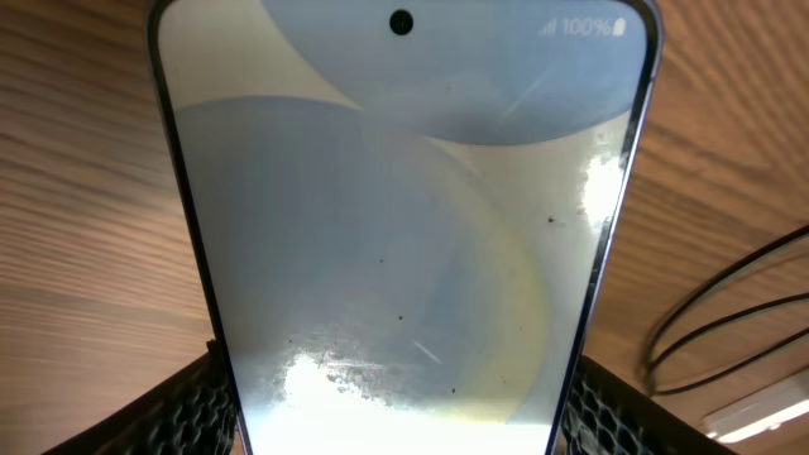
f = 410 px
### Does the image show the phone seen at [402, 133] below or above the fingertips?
above

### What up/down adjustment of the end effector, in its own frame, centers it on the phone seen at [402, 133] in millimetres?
57 up

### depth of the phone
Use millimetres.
64

